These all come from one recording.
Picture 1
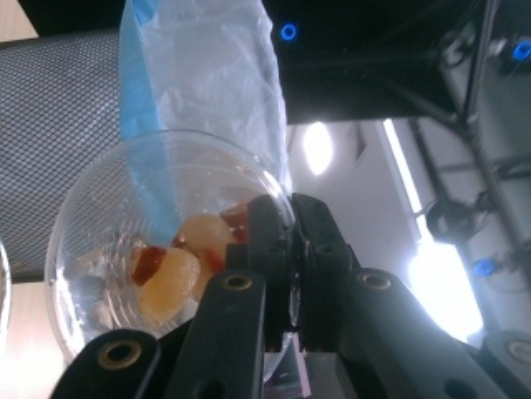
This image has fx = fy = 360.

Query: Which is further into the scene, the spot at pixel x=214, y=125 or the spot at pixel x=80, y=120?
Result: The spot at pixel x=80, y=120
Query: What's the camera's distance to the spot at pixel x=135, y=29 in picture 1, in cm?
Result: 19.0 cm
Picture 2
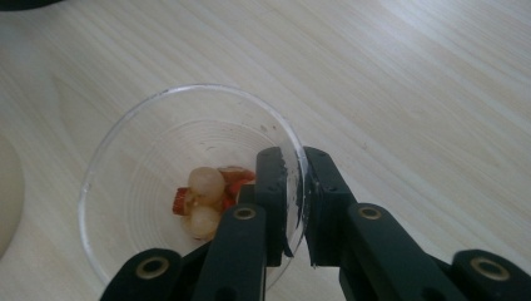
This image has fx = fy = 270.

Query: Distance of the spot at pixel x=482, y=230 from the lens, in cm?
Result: 17.6 cm
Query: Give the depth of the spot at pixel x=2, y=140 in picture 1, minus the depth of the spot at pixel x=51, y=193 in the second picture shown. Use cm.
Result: 3.8 cm
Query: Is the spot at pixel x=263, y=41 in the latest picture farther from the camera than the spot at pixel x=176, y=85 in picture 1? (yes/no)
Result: Yes
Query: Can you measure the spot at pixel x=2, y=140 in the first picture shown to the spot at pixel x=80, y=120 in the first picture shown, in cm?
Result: 4.7 cm
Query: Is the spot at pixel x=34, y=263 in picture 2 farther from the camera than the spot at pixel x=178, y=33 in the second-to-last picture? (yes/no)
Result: No
